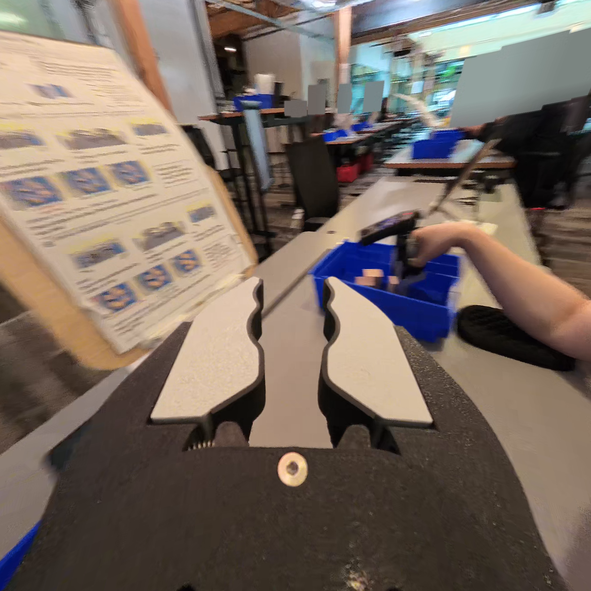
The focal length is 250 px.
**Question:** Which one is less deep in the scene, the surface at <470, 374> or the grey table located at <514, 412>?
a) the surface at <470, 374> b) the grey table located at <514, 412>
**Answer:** b

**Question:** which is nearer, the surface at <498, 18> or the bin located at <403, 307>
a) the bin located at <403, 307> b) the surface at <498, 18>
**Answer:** a

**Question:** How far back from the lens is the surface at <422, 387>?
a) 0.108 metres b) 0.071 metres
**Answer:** b

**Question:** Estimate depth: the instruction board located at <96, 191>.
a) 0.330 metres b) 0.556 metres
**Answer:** a

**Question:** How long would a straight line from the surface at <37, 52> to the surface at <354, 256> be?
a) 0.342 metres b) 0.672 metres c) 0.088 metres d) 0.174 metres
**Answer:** b

